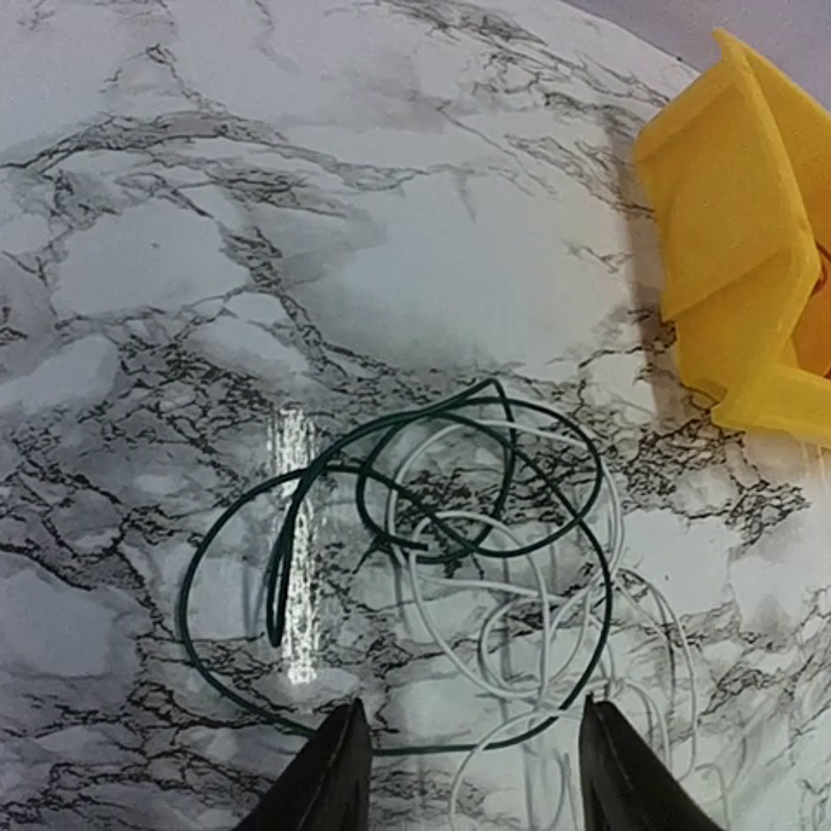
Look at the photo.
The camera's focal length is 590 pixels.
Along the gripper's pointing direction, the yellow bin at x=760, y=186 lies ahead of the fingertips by 14 centimeters.
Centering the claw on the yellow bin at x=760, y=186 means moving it 11 centimeters right and 9 centimeters up.
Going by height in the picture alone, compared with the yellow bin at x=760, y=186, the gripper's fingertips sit lower.
